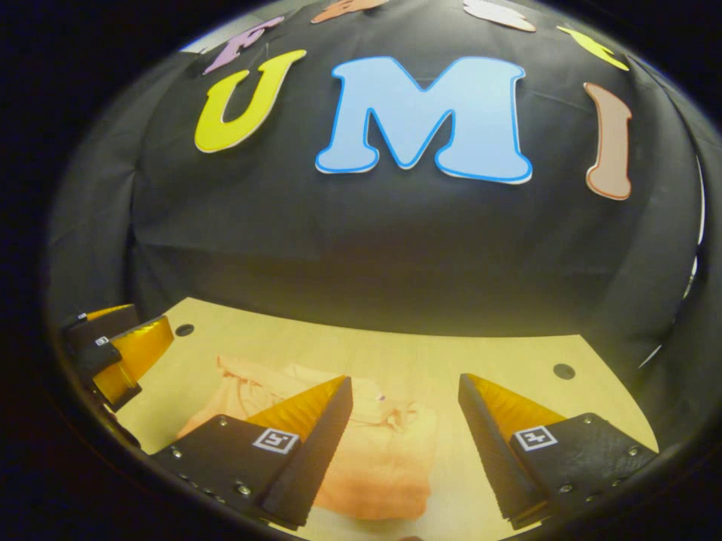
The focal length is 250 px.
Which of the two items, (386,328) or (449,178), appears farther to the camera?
(386,328)

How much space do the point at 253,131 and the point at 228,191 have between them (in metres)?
0.151

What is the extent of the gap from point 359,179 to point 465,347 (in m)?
0.414

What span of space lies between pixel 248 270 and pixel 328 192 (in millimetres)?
260

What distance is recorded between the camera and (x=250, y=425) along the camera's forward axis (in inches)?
2.81

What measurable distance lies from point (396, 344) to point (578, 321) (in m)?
0.452

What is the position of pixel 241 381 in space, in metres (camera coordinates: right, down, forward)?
(-0.212, 0.203, 0.327)

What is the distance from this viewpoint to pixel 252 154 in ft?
1.294

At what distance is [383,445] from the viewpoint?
234 millimetres

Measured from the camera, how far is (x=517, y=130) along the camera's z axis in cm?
25.7

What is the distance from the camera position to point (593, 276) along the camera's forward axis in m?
0.327

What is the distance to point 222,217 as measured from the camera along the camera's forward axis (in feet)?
1.492

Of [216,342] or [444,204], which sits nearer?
[444,204]

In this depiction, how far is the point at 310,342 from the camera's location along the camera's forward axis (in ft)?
1.487

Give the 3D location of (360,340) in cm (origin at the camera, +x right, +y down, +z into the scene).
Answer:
(-0.4, 15.9, 46.3)

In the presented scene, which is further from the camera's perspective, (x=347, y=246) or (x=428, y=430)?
(x=347, y=246)

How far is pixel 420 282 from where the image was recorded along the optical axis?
0.423m

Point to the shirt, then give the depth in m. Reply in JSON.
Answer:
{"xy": [381, 458], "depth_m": 0.210}
